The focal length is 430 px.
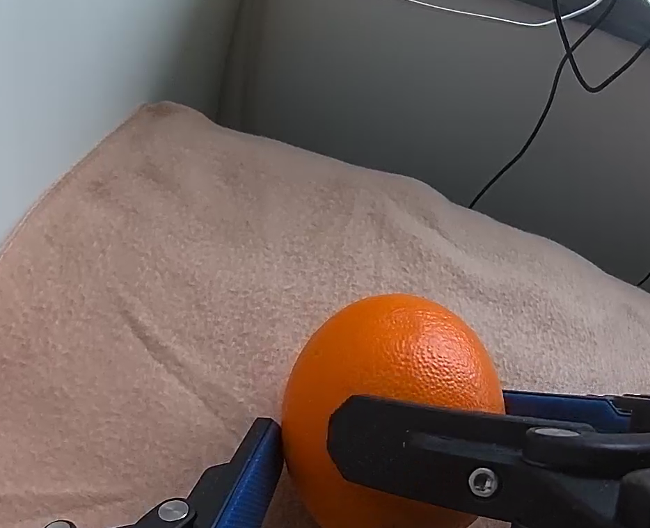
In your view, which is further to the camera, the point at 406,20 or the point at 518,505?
the point at 406,20

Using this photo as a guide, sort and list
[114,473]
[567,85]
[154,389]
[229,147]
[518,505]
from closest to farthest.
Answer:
1. [518,505]
2. [114,473]
3. [154,389]
4. [229,147]
5. [567,85]

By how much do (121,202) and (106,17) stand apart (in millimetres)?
91

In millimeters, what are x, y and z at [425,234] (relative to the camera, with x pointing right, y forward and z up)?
(52, 218, 16)

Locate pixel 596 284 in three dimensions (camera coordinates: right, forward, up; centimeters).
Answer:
(17.6, 23.8, -0.9)

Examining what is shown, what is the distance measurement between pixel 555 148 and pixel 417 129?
0.128 m

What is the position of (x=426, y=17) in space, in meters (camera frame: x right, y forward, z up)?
(0.073, 0.296, 0.202)

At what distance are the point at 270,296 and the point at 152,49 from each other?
172mm

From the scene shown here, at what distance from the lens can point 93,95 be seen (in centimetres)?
17.9

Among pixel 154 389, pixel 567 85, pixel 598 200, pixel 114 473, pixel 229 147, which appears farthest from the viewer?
pixel 598 200

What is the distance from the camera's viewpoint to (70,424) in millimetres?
114

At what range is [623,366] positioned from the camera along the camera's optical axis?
0.638 ft

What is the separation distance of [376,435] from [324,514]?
3.5 centimetres

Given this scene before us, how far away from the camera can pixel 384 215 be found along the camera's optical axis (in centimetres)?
22.0

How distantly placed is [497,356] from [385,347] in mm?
100

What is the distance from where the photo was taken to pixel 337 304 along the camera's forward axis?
0.576 ft

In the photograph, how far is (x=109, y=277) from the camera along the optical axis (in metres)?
0.154

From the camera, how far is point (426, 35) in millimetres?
306

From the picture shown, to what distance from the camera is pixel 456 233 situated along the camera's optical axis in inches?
8.94

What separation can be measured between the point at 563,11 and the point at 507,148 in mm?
138

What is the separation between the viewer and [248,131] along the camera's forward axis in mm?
403

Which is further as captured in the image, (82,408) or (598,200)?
(598,200)
